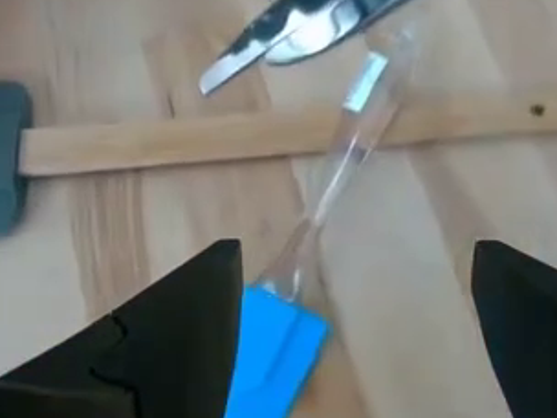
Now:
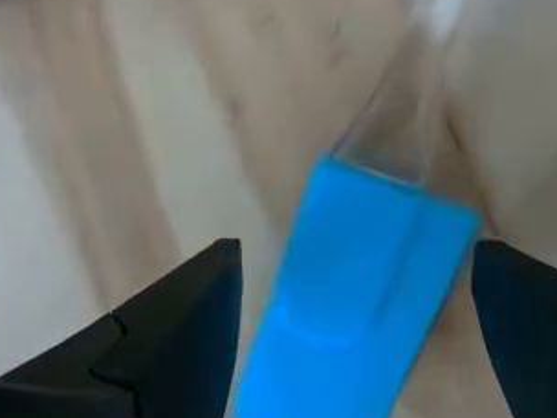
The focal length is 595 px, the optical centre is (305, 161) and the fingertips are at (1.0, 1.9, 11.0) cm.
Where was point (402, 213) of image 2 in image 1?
[288, 313]
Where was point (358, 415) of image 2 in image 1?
out of view
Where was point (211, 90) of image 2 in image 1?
[193, 244]
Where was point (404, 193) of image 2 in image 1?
[291, 306]
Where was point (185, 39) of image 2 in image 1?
[183, 216]
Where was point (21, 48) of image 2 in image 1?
[87, 209]
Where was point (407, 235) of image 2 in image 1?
[290, 326]
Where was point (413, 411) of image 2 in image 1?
out of view
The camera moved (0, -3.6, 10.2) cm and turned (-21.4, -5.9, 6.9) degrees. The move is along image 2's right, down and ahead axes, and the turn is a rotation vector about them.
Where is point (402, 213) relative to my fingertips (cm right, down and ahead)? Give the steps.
In image 1: (288, 313)
Lens distortion: small
Corrected for the turn = (288, 313) rotated by (21.4, 5.9, -6.9) degrees = (354, 85)
Disparity in y = 85 - 213 = -128 px
Pixels from centre = 85 - 161 = -76 px
Depth = (focal length * move down - pixels from centre * move ahead) / disparity = (595 * (-3.6) - (-76) * 10.2) / (-128) = (-2142 - (-775.2)) / (-128) = -1366.8 / (-128) = 10.7 cm
Right of the camera = (x - centre x) * depth / focal length = (402 - 305) * 10.7 / 595 = 1.7 cm
Down from the camera = (y - centre y) * depth / focal length = (213 - 161) * 10.7 / 595 = 0.9 cm
Offset = (right, down, depth) - fingertips = (1.7, 0.9, 10.7) - (1.0, 1.9, 11.0) = (0.7, -1.0, -0.3) cm
Between the fingers? maybe
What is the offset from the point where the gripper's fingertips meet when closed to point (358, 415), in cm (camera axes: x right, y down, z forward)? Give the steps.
In image 1: out of view, so can't triangulate
Depth ≈ 11.5 cm
Right of the camera = (x - centre x) * depth / focal length = (358 - 305) * 11.5 / 595 = 1.0 cm
Down from the camera = (y - centre y) * depth / focal length = (415 - 161) * 11.5 / 595 = 4.9 cm
Offset = (right, down, depth) - fingertips = (1.0, 4.9, 11.5) - (1.0, 1.9, 11.0) = (0.0, 3.0, 0.5) cm
Between the fingers? no
